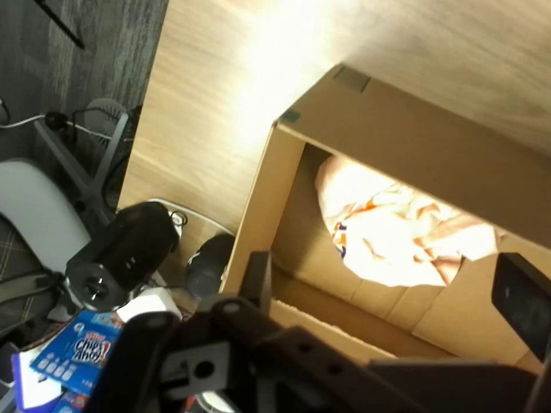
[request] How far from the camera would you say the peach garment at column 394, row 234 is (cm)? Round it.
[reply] About 52 cm.
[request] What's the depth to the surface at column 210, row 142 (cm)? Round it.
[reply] About 67 cm.
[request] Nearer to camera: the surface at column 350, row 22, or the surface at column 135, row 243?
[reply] The surface at column 350, row 22.
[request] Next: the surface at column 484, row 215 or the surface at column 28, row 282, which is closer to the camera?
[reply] The surface at column 484, row 215.
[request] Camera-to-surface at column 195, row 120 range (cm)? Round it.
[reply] About 66 cm.
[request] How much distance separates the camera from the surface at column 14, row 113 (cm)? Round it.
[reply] About 175 cm.
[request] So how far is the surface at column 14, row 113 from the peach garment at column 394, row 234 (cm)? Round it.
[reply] About 175 cm.
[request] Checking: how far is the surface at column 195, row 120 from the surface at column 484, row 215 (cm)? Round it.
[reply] About 47 cm.
